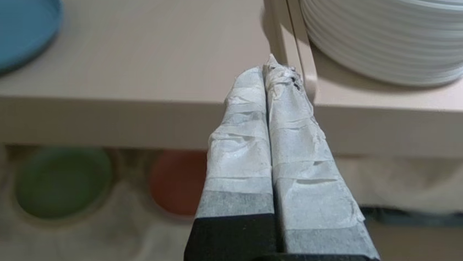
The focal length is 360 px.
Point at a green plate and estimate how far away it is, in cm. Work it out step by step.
Pixel: (64, 176)
Endpoints: (15, 184), (110, 184)
Span in pixels = 110 - 15 = 95 px
Real span ≈ 19.9 cm
Depth = focal length × real span / span in pixels = 360 × 19.9 / 95 = 75.4 cm
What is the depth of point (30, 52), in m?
0.393
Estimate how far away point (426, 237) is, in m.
0.794
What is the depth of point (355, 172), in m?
0.656
